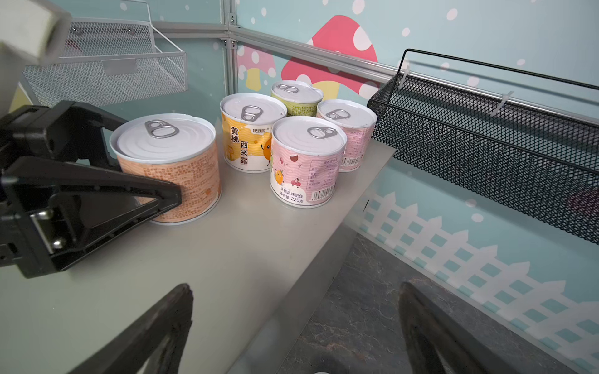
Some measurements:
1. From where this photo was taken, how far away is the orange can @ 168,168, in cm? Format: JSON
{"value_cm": 15.6}
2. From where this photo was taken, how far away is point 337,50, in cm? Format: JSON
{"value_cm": 52.1}
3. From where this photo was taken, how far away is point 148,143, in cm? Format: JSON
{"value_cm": 16.3}
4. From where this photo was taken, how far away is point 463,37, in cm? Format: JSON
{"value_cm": 38.5}
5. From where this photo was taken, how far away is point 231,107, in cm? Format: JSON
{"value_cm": 23.4}
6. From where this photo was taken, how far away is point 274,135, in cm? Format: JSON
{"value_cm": 20.2}
